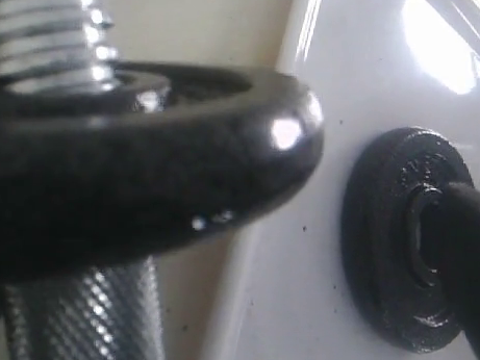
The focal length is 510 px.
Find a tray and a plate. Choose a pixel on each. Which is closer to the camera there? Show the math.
Tray: at (353, 34), depth ≈ 22.9 cm
Plate: at (389, 264), depth ≈ 19.9 cm
Comparison: 19.9 < 22.9
Closer: plate
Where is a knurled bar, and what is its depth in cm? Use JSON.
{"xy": [87, 327], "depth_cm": 8.0}
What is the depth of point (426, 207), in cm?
21.6
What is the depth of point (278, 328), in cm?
17.8
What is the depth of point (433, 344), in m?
0.208
